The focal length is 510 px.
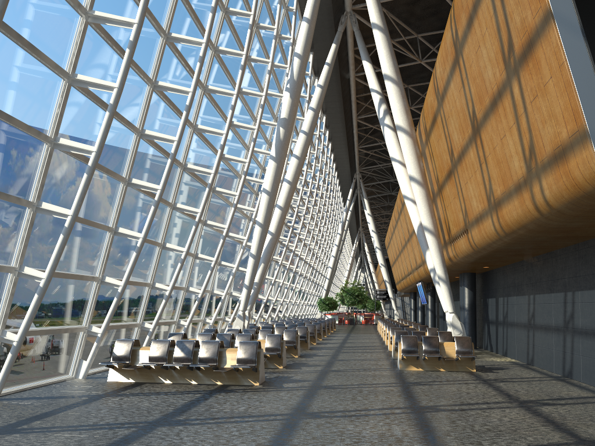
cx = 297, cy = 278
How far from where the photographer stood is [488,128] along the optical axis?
32.6 feet

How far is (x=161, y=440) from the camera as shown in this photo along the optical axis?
237 inches

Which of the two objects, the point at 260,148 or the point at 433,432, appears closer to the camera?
the point at 433,432

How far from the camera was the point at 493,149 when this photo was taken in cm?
1002

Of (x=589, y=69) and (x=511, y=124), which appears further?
(x=511, y=124)

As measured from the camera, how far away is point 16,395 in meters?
8.95

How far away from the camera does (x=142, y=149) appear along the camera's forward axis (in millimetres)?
11693

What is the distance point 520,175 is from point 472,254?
5925mm

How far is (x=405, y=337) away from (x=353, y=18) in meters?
15.6

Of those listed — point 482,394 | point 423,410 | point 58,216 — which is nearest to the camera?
point 423,410

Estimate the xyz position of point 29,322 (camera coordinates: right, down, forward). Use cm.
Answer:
(-441, 72, 843)

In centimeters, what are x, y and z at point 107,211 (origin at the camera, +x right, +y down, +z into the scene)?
(-405, -144, 1093)

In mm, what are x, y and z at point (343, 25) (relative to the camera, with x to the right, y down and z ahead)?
(2006, -11009, 22250)

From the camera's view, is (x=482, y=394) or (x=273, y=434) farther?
(x=482, y=394)

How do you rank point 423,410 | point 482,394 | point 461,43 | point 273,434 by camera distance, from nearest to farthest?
1. point 273,434
2. point 423,410
3. point 482,394
4. point 461,43

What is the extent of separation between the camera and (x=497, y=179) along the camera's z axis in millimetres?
10206

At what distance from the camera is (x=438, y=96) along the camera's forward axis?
13.2m

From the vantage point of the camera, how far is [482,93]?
9.79 m

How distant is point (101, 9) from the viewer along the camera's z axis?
9.06m

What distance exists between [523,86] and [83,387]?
30.8ft

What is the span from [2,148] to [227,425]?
17.4 ft

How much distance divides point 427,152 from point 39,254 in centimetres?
1207

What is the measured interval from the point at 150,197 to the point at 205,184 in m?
3.42
